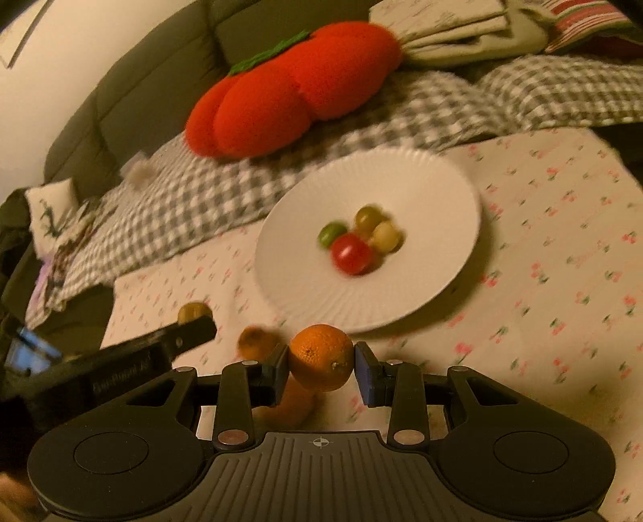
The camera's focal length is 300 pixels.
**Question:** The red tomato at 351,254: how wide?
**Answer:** 0.037 m

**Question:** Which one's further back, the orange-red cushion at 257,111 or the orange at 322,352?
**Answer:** the orange-red cushion

